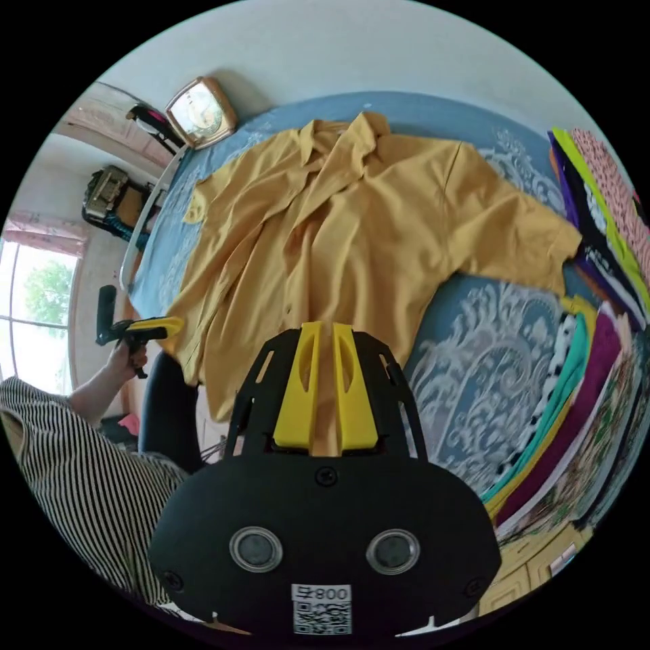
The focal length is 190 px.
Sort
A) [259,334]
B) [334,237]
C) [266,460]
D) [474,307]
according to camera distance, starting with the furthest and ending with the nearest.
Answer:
1. [259,334]
2. [334,237]
3. [474,307]
4. [266,460]

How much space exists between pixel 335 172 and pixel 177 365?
65.3 cm

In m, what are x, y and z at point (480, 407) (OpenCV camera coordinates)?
(0.224, 0.114, 0.208)

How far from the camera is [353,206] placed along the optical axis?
0.274 m

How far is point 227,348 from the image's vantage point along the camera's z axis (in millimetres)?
381

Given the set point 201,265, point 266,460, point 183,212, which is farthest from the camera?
point 183,212

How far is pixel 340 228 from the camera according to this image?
280 millimetres

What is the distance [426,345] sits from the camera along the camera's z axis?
24.8 cm

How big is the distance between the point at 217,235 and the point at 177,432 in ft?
1.854

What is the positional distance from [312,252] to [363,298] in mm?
120

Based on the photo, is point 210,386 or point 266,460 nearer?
point 266,460

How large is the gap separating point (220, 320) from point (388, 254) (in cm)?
37.1

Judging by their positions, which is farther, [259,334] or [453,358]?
[259,334]

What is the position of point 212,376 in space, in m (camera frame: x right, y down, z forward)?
(-0.260, 0.110, 0.382)

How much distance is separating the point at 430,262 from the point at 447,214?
0.353 feet

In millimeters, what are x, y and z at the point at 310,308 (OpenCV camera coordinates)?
(-26, -33, 304)

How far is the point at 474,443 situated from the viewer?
0.201 m

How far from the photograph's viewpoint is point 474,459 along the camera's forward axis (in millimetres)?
196

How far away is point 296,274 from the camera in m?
0.317

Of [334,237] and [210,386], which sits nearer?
[334,237]

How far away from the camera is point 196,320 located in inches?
17.10

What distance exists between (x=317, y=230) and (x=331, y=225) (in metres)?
0.033

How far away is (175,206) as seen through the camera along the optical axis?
0.615 metres
